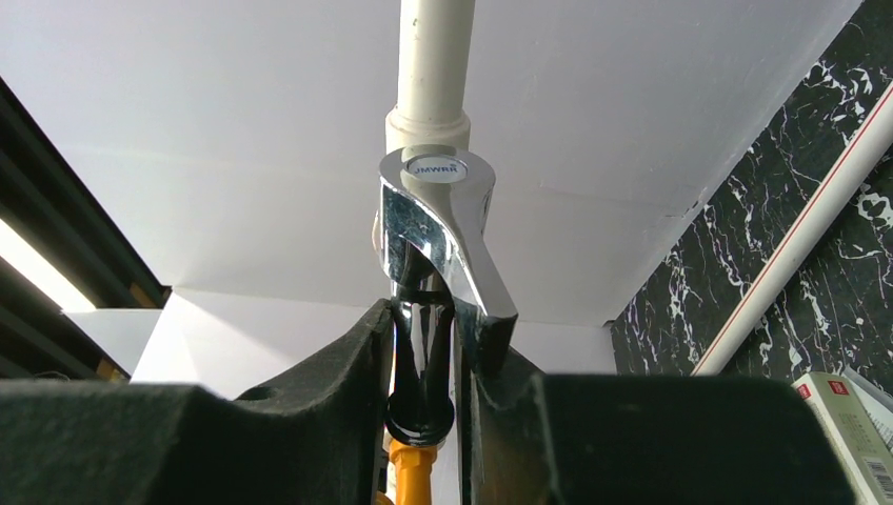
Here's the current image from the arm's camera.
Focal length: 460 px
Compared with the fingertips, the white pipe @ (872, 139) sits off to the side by thirty-six centimetres to the right.
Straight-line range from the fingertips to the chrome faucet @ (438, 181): five centimetres.
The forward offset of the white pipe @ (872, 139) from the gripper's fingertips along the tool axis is twenty-three centimetres.
